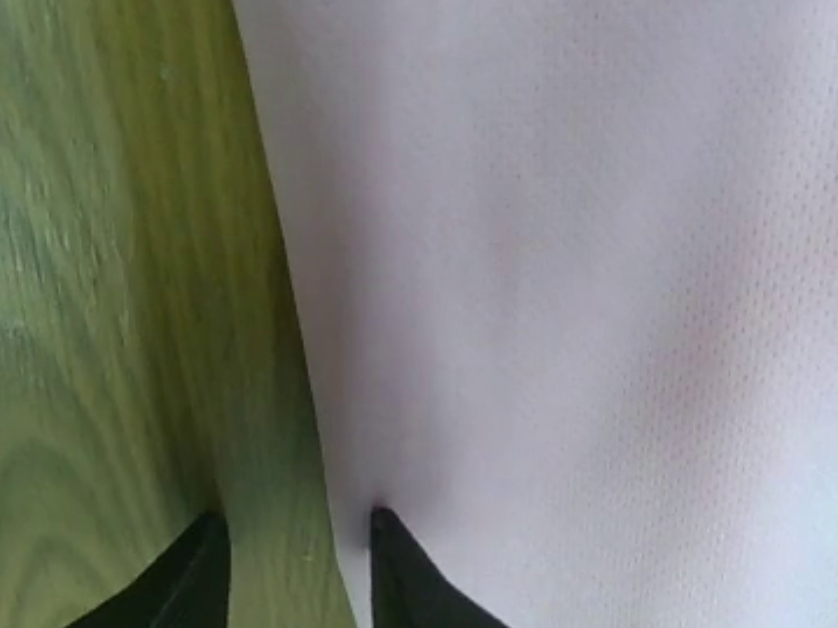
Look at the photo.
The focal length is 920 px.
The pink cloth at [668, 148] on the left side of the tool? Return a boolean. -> false
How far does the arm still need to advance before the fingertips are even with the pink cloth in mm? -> approx. 17 mm
